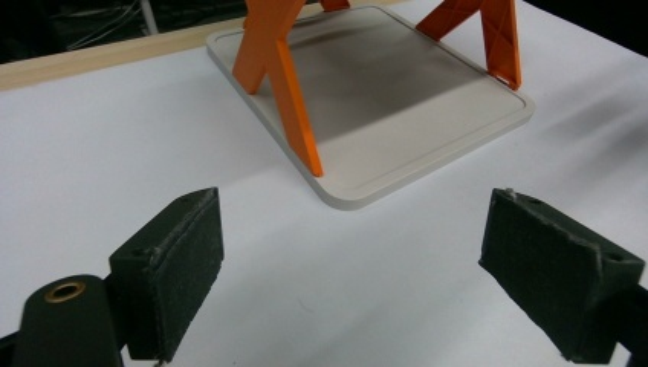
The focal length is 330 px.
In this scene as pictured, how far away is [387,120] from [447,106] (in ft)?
0.213

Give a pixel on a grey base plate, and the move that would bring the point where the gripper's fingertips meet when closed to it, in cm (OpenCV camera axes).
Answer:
(427, 98), offset (8.8, -8.8, 20.0)

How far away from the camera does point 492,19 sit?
1.059 ft

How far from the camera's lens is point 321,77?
322mm

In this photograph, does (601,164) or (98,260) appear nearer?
(98,260)

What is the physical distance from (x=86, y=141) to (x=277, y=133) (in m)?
0.147

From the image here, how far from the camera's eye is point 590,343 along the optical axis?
68 millimetres

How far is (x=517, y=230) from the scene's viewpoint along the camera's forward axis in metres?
0.084

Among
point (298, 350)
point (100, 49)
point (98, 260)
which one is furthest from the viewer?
point (100, 49)

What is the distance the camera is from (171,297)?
0.229ft

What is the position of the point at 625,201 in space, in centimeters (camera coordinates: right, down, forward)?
(24.0, 1.4, 26.1)

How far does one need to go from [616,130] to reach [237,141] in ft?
1.180

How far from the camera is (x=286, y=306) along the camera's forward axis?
18.7cm

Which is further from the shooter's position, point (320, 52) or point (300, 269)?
point (320, 52)

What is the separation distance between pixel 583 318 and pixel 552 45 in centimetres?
48.6

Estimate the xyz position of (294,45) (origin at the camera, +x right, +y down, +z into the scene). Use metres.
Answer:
(-0.032, -0.149, 0.357)

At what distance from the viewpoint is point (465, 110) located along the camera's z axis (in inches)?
12.02

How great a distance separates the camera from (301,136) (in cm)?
22.6
